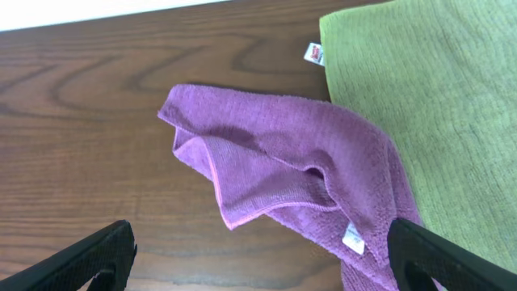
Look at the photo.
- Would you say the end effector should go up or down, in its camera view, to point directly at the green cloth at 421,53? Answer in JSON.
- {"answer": "up"}
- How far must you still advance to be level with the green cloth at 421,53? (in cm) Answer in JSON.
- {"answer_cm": 22.5}
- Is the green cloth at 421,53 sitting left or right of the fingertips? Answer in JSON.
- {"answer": "right"}
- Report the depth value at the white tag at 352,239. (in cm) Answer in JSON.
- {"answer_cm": 21.2}
